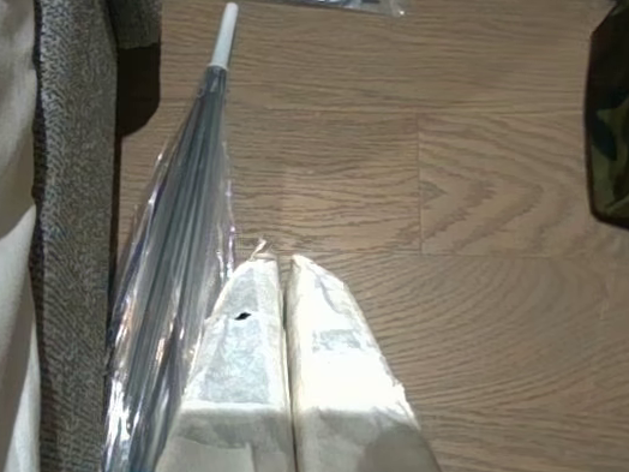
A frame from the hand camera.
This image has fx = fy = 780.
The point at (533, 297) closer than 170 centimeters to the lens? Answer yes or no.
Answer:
Yes
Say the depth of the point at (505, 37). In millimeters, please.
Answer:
771 millimeters
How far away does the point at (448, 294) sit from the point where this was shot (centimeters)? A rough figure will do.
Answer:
69 centimeters
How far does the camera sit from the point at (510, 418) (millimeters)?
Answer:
662 millimeters
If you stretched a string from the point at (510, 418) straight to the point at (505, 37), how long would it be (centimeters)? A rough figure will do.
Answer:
35 centimeters
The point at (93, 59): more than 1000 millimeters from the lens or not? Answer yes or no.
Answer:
No
